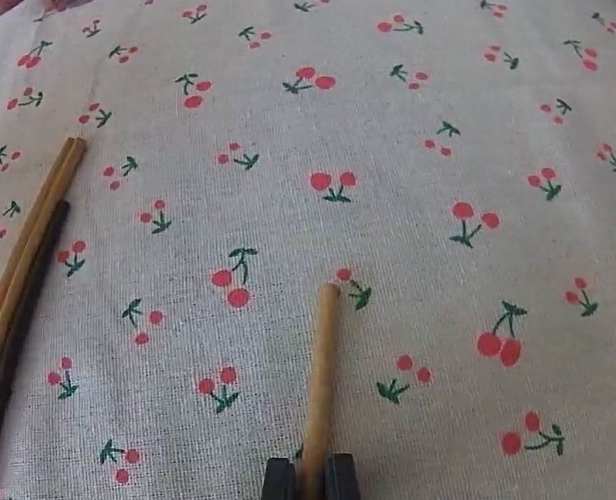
The distance from the camera to point <56, 240> is 6 inches.
The distance from the camera to point <39, 214> is 6 inches.
The distance from the camera to point <251, 414> is 5 inches.
The distance from the camera to point <248, 275> is 6 inches.
The distance from the camera to point <419, 337> is 5 inches.
The distance from the camera to point <120, 219> is 6 inches.
